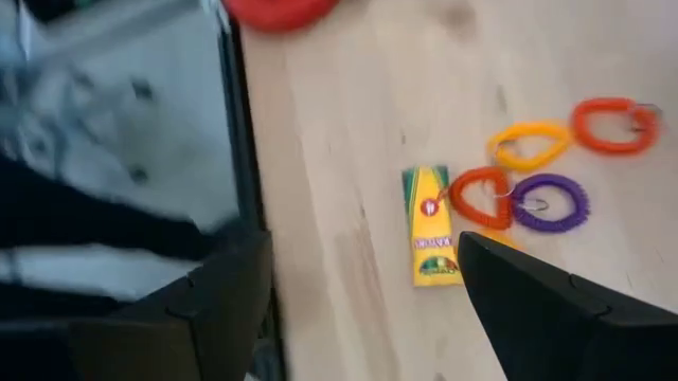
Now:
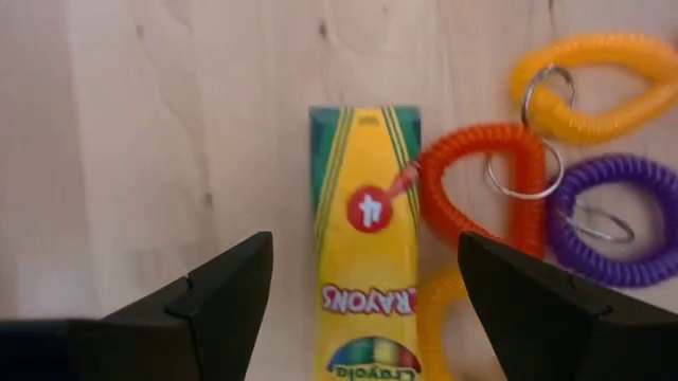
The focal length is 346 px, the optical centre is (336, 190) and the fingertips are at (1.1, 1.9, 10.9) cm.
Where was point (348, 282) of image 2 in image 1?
[423, 235]
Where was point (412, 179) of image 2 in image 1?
[446, 193]
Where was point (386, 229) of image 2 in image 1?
[436, 214]
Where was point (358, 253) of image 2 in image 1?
[426, 224]
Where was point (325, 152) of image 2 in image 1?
[409, 187]
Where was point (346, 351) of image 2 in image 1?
[425, 263]
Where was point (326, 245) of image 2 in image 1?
[413, 222]
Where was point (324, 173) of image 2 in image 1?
[410, 195]
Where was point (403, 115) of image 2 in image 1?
[440, 169]
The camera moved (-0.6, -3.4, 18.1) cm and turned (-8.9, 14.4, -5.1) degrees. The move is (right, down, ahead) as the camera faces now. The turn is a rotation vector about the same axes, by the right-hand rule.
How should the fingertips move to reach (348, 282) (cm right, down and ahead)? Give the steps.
Match in image 1: (423, 235)
Lens distortion: small
With the camera's turn undone = (423, 235) rotated by (8.9, -14.4, 5.1) degrees = (332, 184)
Disparity in y = 184 - 282 = -98 px
Pixels from centre = 184 - 190 = -6 px
Depth = (focal length * move down - pixels from centre * move ahead) / disparity = (346 * (-3.4) - (-6) * 18.1) / (-98) = (-1176.4 - (-108.6)) / (-98) = -1067.8 / (-98) = 10.9 cm
Right of the camera = (x - centre x) * depth / focal length = (348 - 336) * 10.9 / 346 = 0.4 cm
Down from the camera = (y - centre y) * depth / focal length = (282 - 190) * 10.9 / 346 = 2.9 cm
From the fingertips = (right, down, depth) - fingertips = (0.4, 2.9, 10.9) - (1.1, 1.9, 10.9) = (-0.7, 1.0, 0.0) cm
If I closed now, would that point be between the fingertips? yes
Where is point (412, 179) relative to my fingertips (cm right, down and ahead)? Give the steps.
Match in image 1: (446, 193)
Lens distortion: small
With the camera's turn undone = (446, 193) rotated by (8.9, -14.4, 5.1) degrees = (358, 145)
Disparity in x = 358 - 412 = -54 px
Pixels from centre = 358 - 336 = 22 px
Depth = (focal length * move right - pixels from centre * move ahead) / disparity = (346 * (-0.6) - 22 * 18.1) / (-54) = (-207.6 - 398.2) / (-54) = -605.8 / (-54) = 11.2 cm
Right of the camera = (x - centre x) * depth / focal length = (412 - 336) * 11.2 / 346 = 2.5 cm
Down from the camera = (y - centre y) * depth / focal length = (179 - 190) * 11.2 / 346 = -0.4 cm
From the fingertips = (right, down, depth) - fingertips = (2.5, -0.4, 11.2) - (1.1, 1.9, 10.9) = (1.4, -2.3, 0.3) cm
If I closed now, would that point be between the fingertips? no
